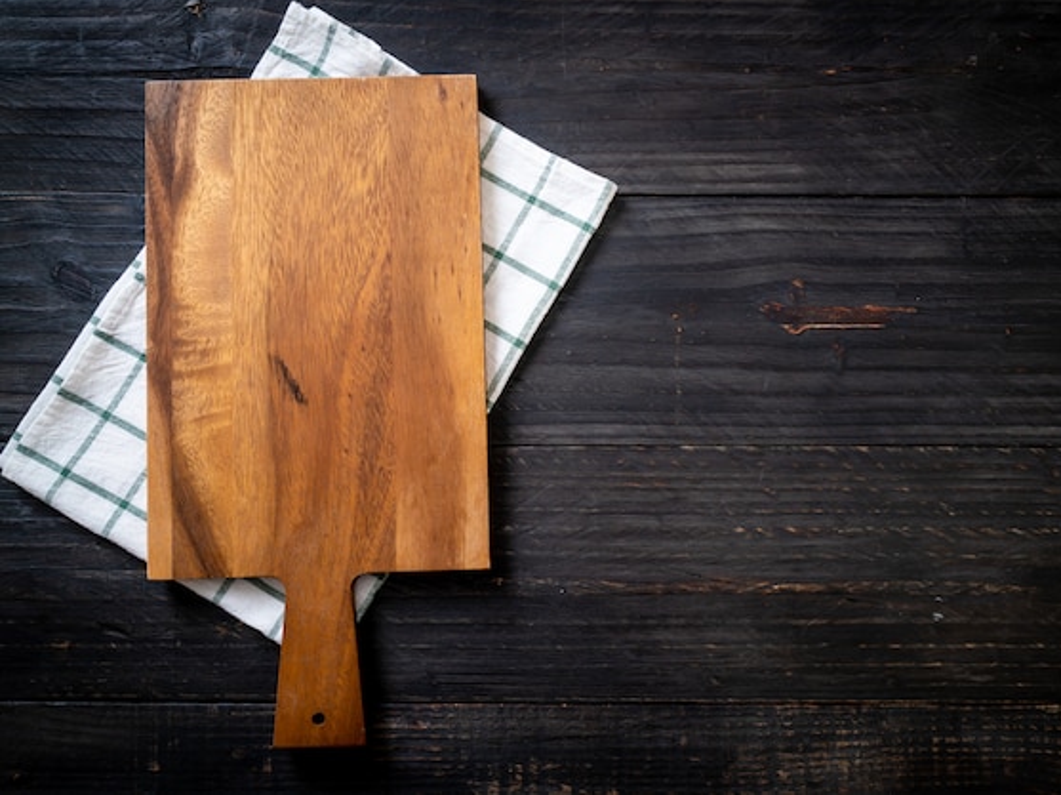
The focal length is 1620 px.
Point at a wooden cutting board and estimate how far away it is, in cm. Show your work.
Location: (317, 351)
Edge pixels: (311, 82), (317, 740)
Apparent size = √((317 − 311)² + (740 − 82)²) = 658 px
Actual size ≈ 40.1 cm
Distance = focal length × actual size ÷ apparent size = 1620 × 40.1 ÷ 658 = 98.7 cm
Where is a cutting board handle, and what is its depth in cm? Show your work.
Location: (319, 670)
Edge pixels: (319, 746), (324, 580)
Apparent size = √((324 − 319)² + (746 − 580)²) = 166 px
Actual size ≈ 10.0 cm
Distance = focal length × actual size ÷ apparent size = 1620 × 10.0 ÷ 166 = 97.6 cm
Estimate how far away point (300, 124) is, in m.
0.999
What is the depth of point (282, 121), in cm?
99.9
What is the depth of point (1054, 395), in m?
1.026
